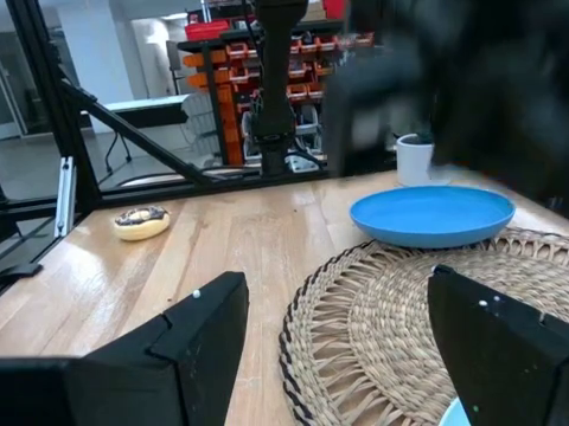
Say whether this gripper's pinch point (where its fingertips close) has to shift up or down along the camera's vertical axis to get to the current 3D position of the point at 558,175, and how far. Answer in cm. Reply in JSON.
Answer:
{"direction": "up", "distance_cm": 3.3}

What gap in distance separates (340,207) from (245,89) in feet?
6.767

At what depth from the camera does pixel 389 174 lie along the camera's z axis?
73.8 centimetres

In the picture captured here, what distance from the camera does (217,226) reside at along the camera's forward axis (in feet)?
1.965

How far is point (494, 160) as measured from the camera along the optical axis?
0.489 feet

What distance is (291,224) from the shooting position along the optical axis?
1.880 feet

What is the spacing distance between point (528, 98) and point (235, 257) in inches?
15.98

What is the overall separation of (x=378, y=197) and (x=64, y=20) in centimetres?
534.3

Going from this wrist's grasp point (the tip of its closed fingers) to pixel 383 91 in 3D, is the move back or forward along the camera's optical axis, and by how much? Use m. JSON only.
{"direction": "forward", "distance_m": 0.022}

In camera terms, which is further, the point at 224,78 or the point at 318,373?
the point at 224,78

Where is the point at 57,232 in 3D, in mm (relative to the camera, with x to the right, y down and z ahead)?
(-376, 33, 649)

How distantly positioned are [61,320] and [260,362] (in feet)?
0.780

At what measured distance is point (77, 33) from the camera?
463.5 centimetres

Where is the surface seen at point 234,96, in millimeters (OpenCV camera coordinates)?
(-325, -758, 2516)

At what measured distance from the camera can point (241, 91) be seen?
2.497 m

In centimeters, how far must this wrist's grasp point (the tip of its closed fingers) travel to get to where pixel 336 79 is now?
7.0

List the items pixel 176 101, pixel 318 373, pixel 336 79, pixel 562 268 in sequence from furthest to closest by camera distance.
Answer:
pixel 176 101
pixel 562 268
pixel 318 373
pixel 336 79

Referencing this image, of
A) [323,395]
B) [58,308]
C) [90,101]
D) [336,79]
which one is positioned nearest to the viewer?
[336,79]

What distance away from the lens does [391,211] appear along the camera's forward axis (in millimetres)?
529

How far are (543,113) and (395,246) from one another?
334 millimetres

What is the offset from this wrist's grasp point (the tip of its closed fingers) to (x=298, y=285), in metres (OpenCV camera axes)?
(0.000, 0.060, 0.309)

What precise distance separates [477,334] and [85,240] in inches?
25.41

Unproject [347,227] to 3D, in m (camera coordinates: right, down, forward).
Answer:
(0.090, 0.021, 0.538)

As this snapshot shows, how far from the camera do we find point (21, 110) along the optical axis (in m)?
4.454

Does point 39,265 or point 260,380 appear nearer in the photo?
point 260,380

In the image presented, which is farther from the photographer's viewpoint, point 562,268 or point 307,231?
point 307,231

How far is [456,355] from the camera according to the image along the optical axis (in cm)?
8.6
